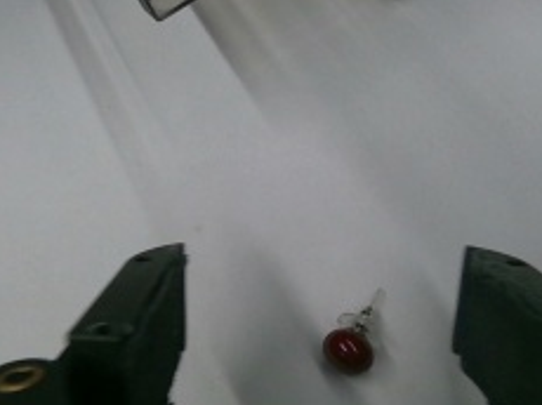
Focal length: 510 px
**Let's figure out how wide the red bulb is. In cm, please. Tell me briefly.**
1.1 centimeters

